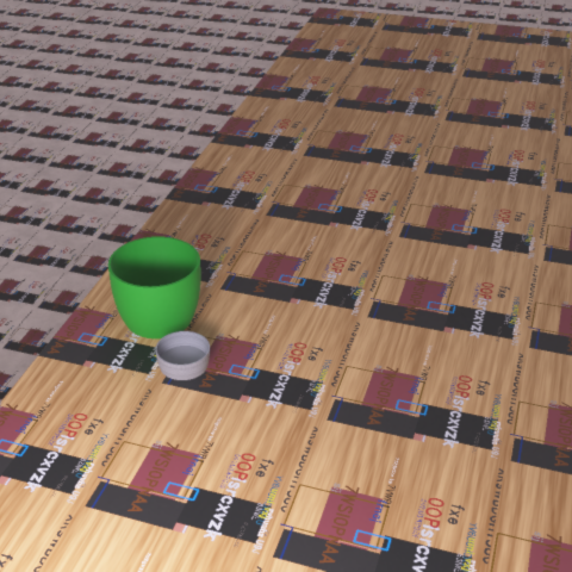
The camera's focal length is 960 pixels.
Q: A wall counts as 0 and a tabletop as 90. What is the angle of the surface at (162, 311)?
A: 5°
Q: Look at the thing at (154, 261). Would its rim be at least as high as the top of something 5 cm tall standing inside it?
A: yes
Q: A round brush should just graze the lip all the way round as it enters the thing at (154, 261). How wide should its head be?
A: 10 cm
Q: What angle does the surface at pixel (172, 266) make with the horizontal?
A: 84°
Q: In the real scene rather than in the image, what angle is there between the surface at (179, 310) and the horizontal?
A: 83°
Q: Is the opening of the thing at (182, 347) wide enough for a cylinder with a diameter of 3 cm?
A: yes
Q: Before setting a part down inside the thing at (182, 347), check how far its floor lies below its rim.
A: 2 cm
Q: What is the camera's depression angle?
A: 35°
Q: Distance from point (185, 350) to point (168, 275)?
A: 12 cm
